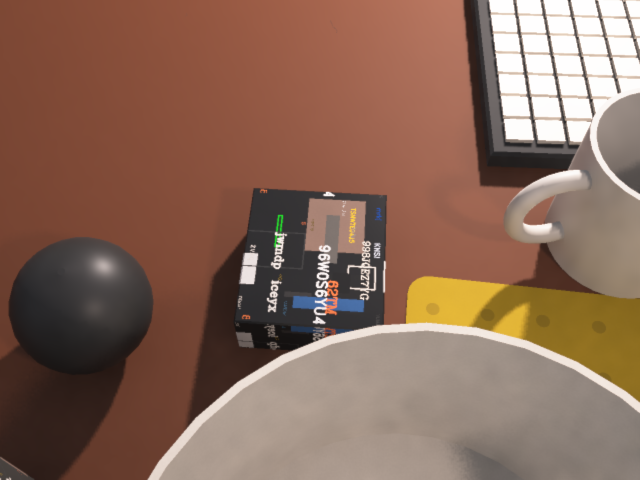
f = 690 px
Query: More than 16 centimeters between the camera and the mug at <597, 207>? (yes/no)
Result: Yes
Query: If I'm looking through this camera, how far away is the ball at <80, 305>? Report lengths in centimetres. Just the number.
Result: 30.4
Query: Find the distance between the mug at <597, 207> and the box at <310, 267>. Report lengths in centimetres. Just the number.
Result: 14.4
